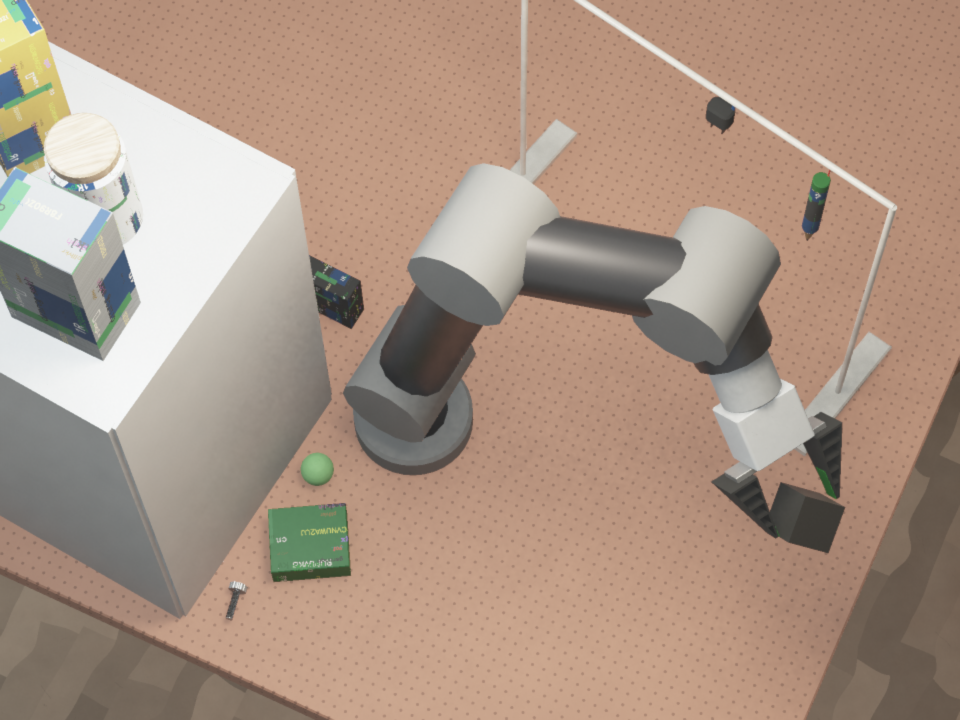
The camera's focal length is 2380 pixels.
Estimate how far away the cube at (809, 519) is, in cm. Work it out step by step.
Physical size ~ 6.3 cm
Edge pixels: (772, 507), (837, 528)
Size in the image = sqrt((837 - 772)**2 + (528 - 507)**2) = 68 px
Depth = focal length * physical size / size in the image = 2380 * 6.3 / 68 = 220.5 cm
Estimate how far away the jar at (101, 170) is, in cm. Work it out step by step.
Physical size ~ 5.7 cm
Edge pixels: (80, 197), (123, 145)
Size in the image = sqrt((123 - 80)**2 + (197 - 145)**2) = 67 px
Depth = focal length * physical size / size in the image = 2380 * 5.7 / 67 = 202.5 cm
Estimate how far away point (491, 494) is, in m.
2.517
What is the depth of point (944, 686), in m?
3.347
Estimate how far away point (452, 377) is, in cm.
242.0
